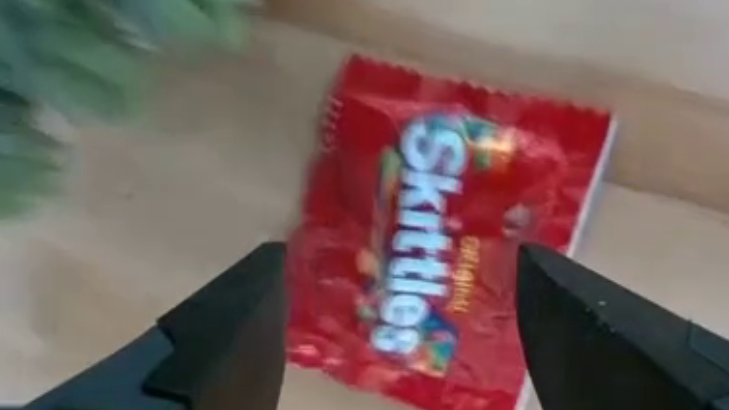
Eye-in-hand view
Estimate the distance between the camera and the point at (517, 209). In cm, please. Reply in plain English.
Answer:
The distance between the lens and the point at (517, 209) is 14.7 cm.
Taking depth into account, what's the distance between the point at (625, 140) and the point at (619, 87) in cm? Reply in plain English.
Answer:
distance from the point at (625, 140) to the point at (619, 87) is roughly 1.2 cm
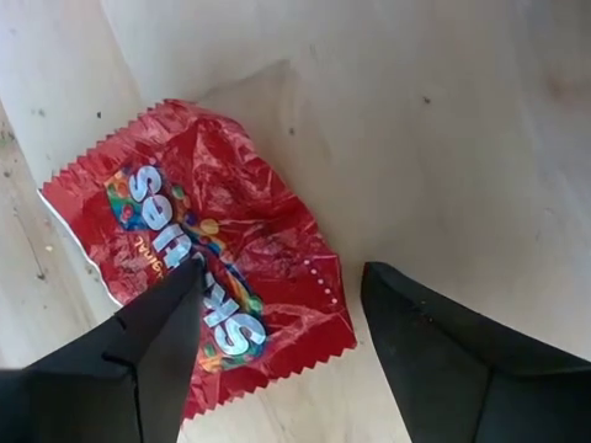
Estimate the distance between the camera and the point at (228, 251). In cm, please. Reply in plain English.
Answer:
The distance between the lens and the point at (228, 251) is 9.8 cm.
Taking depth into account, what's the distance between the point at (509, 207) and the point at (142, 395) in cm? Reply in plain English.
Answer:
distance from the point at (509, 207) to the point at (142, 395) is roughly 8.0 cm
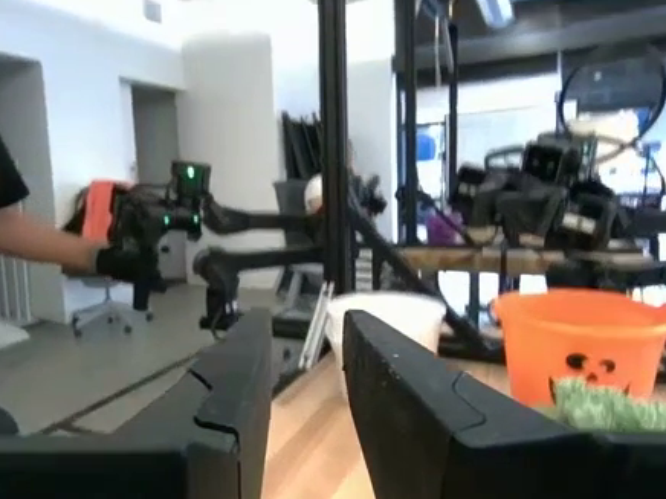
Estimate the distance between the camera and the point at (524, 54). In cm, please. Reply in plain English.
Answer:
The distance between the lens and the point at (524, 54) is 463.1 cm.
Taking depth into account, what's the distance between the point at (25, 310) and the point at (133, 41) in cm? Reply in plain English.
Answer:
distance from the point at (25, 310) to the point at (133, 41) is roughly 280.3 cm
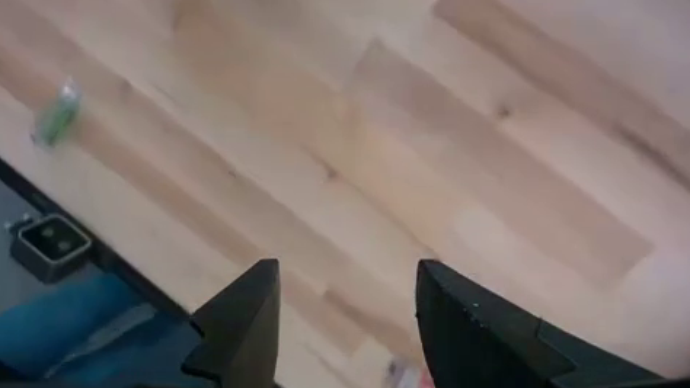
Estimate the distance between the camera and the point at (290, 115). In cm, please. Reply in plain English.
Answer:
The distance between the lens and the point at (290, 115) is 33.2 cm.
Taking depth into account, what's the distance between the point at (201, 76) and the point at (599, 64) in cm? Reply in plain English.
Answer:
distance from the point at (201, 76) to the point at (599, 64) is roughly 25.5 cm
